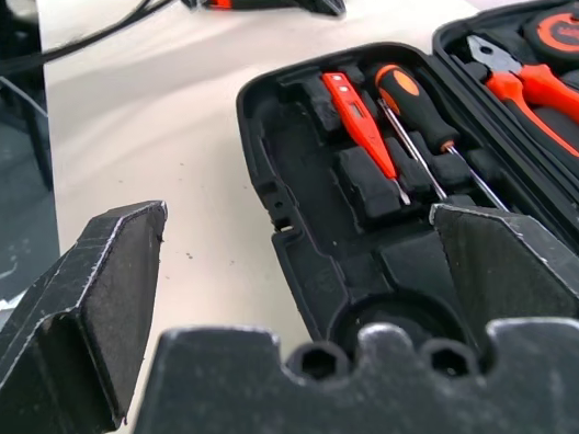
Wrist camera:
> If you stretched a string from the point at 123,168 straight to the point at 409,160, how long would it be?
1: 37.9 centimeters
2: 10.2 centimeters
3: 73.0 centimeters
4: 19.7 centimeters
4
> Report the point-to-point distance between the point at 222,45 and the point at 248,124.
1: 15.5 centimeters
2: 3.4 centimeters
3: 5.6 centimeters
4: 9.3 centimeters
1
> How much distance separates the camera from the point at 409,160?
1: 18.1 centimeters
2: 12.9 centimeters
3: 9.2 centimeters
4: 25.4 centimeters
4
> how far is it the point at 182,298 to the point at 549,82
1: 5.4 centimeters
2: 11.8 centimeters
3: 25.9 centimeters
3
> Can you tell how far the point at 222,45 is from the camera?
1: 21.8 centimeters
2: 39.6 centimeters
3: 6.6 centimeters
4: 11.9 centimeters
2
> In terms of distance from the camera, by what margin does the point at 123,168 exceed the point at 182,298?
1: 11.6 centimeters
2: 6.8 centimeters
3: 20.0 centimeters
4: 34.3 centimeters
2
> the point at 549,82 further than 20 centimeters from cam
1: Yes
2: No
1
